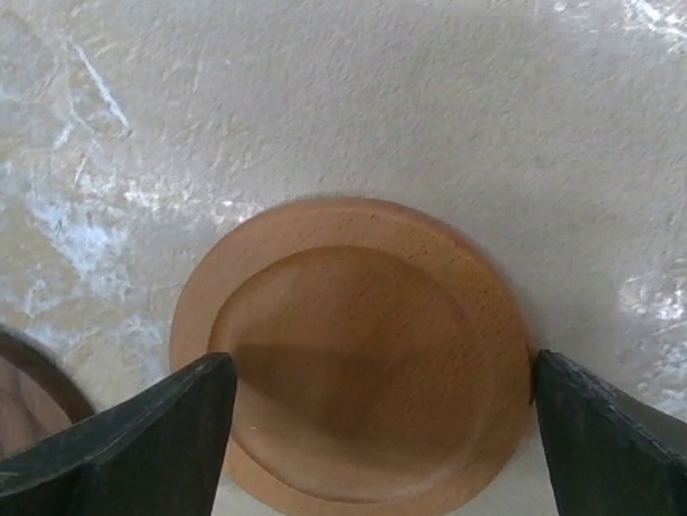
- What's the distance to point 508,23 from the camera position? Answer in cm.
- About 12.7cm
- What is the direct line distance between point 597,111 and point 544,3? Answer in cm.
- About 2.4cm
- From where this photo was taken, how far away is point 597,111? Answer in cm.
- About 12.8cm
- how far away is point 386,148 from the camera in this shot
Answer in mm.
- About 139mm
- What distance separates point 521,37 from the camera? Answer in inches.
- About 5.0in
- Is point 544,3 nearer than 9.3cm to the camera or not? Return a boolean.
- False
